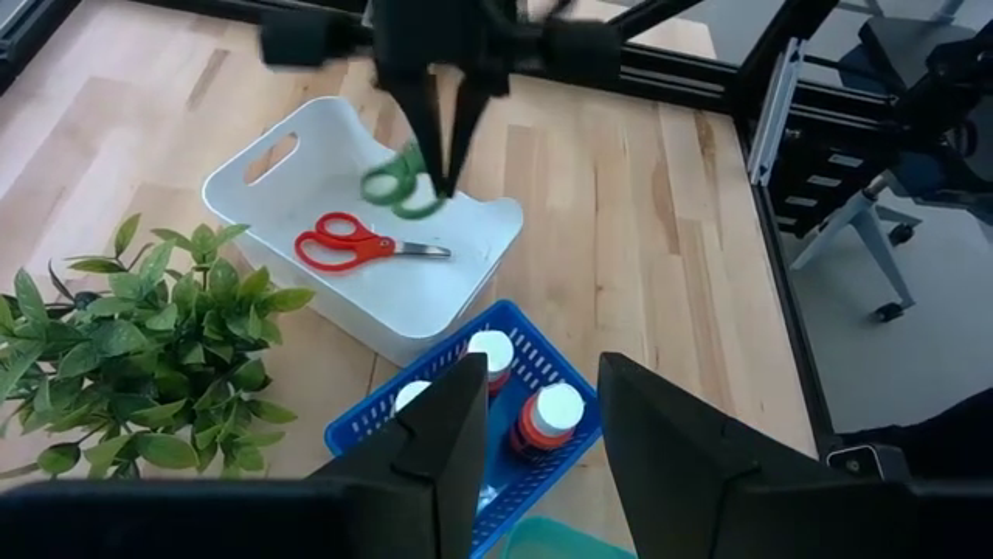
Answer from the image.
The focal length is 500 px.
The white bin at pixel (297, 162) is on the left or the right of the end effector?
left

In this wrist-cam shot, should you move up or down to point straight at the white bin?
up

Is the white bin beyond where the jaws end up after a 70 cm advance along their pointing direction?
no

